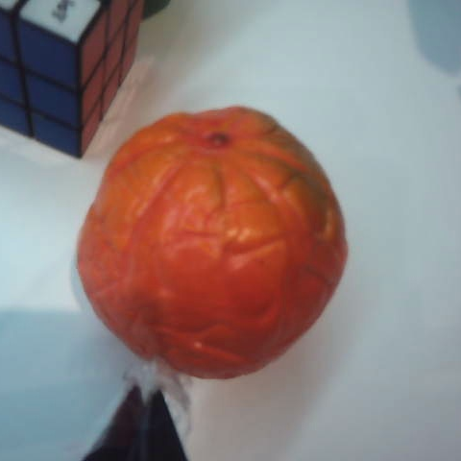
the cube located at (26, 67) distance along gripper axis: 0.07 m
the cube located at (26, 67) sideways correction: left 0.04 m
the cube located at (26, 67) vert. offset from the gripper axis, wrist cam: up 0.06 m
